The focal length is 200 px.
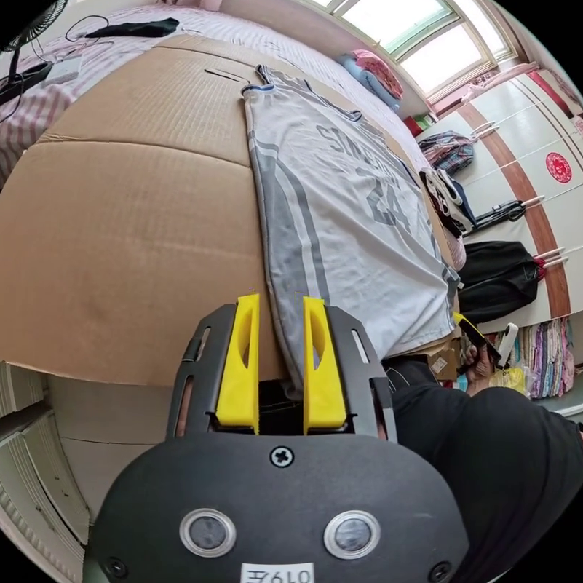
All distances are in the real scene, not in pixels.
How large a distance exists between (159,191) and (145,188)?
14mm

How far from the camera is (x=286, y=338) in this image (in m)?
0.192

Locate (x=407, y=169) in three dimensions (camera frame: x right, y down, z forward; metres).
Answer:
(0.460, -0.474, 0.650)

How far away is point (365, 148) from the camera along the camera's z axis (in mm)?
465

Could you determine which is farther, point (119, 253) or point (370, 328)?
point (370, 328)

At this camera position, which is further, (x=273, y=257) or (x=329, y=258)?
(x=329, y=258)

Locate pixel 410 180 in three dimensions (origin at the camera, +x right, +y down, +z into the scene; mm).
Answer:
(428, -392, 606)

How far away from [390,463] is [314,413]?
0.030 meters

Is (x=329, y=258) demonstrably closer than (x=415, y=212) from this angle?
Yes

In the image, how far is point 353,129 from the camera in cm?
47.9

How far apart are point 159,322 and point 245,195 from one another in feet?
0.544

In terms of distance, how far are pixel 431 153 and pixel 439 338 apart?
205.8 centimetres

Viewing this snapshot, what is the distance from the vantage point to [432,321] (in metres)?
0.408

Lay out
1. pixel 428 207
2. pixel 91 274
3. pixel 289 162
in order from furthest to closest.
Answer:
pixel 428 207 → pixel 289 162 → pixel 91 274

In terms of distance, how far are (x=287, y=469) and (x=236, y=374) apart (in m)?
0.041

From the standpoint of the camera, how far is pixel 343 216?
29.7 centimetres

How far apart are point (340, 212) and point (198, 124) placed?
24.5cm

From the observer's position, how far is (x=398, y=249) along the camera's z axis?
1.249ft

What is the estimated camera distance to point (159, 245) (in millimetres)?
155

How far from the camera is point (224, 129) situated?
22.9 cm

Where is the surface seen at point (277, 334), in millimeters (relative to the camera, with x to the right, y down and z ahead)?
(-13, 41, 196)

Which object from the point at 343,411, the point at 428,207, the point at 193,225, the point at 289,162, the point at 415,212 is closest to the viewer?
the point at 343,411

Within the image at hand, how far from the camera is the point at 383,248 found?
13.59 inches
